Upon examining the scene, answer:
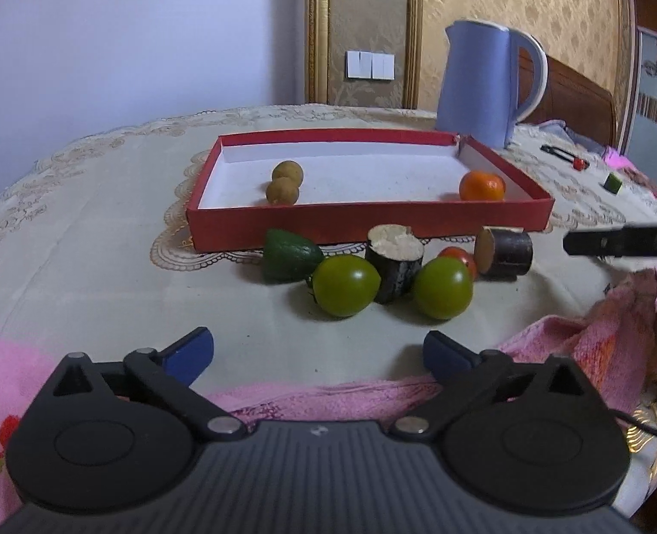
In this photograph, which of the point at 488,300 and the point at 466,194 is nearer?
the point at 488,300

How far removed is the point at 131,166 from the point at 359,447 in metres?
0.443

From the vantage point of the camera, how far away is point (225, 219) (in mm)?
194

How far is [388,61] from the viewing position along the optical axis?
86.0 cm

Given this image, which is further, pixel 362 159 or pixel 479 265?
pixel 362 159

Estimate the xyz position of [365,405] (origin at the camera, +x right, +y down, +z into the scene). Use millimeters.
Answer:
(14, 53, 113)

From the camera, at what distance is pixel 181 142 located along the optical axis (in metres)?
0.428

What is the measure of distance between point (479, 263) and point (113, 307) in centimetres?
24.0

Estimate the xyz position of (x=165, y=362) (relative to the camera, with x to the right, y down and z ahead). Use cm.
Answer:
(-5.5, 3.3, 9.5)

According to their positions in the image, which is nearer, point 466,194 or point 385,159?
point 466,194

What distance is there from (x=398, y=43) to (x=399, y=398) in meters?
1.076

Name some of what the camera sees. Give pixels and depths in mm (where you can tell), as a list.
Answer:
- green wedge (289,255): 179 mm
- red tray (370,223)
- red tomato (461,257)
- pink towel (585,328): 141 mm
- bench (92,250): 207 mm
- blue kettle (482,79): 418 mm

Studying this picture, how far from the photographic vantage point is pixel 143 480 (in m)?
0.040

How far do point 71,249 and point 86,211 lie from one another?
0.245 ft

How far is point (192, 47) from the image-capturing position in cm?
70.6

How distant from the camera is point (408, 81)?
0.925 meters

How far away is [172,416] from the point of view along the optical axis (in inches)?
2.35

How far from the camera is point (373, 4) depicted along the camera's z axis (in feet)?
2.400
